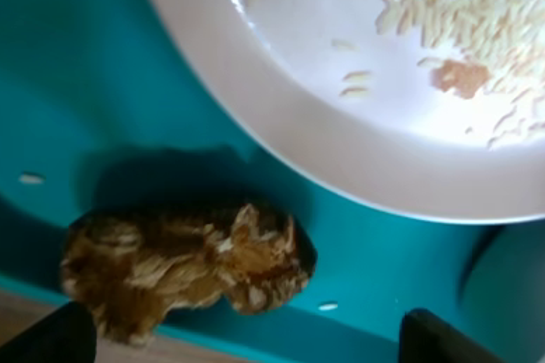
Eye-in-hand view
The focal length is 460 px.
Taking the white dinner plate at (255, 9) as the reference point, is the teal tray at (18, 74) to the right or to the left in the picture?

left

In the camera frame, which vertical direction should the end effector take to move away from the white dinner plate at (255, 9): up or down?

down

